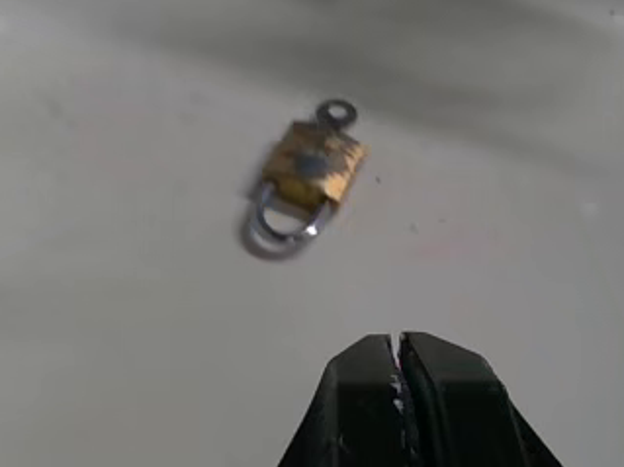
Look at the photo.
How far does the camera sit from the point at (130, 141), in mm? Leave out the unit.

218

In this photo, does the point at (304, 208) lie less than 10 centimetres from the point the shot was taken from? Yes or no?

No

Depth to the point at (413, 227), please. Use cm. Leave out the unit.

21

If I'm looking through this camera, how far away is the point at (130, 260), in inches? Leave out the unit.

8

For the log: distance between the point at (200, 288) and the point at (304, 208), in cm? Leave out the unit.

4

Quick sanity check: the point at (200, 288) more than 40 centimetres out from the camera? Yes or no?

No

